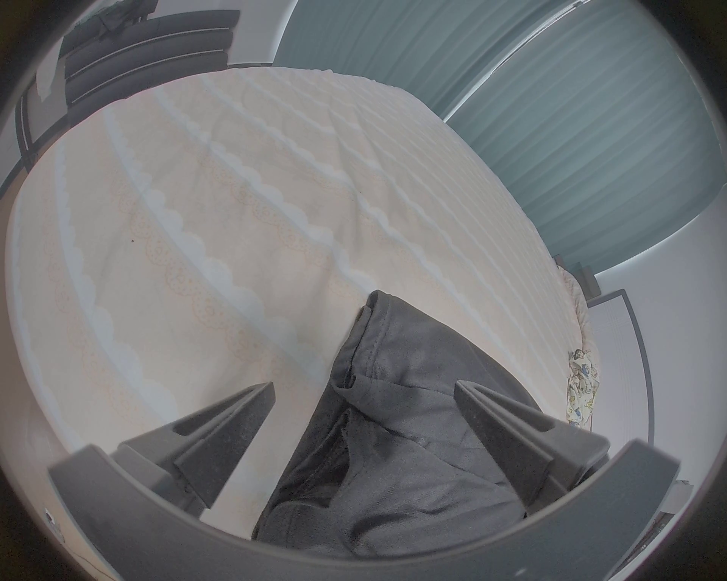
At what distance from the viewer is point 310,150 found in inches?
7.59

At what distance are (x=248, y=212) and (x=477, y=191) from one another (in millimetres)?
569

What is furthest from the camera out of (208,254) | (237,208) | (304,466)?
(237,208)

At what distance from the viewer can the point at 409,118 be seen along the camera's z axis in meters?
0.47

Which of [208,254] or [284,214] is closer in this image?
[208,254]

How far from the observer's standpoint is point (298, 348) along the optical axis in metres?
0.12

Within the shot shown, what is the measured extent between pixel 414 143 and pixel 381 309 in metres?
0.43

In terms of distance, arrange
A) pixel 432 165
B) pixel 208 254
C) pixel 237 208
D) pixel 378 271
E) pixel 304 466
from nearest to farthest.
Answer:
1. pixel 304 466
2. pixel 208 254
3. pixel 237 208
4. pixel 378 271
5. pixel 432 165

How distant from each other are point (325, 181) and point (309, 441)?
0.22 m

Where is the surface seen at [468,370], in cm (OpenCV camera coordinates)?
(10.0, 7.5, 16.5)

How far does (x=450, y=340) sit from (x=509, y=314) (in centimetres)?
20.9

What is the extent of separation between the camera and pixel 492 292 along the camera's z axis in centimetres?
27.8

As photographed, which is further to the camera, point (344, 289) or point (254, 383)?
point (344, 289)

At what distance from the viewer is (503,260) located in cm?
36.5

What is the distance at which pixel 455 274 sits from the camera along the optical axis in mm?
237

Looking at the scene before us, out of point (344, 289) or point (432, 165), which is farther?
point (432, 165)

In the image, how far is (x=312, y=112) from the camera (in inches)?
9.12

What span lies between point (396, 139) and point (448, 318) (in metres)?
0.36

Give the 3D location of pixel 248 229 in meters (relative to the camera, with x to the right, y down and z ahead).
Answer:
(-0.083, -0.044, 0.128)

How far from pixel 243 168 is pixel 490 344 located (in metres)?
0.34

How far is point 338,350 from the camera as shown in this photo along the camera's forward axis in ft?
0.43

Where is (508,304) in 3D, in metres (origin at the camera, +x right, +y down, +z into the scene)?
(0.257, 0.025, 0.299)

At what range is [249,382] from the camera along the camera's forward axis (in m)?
0.10
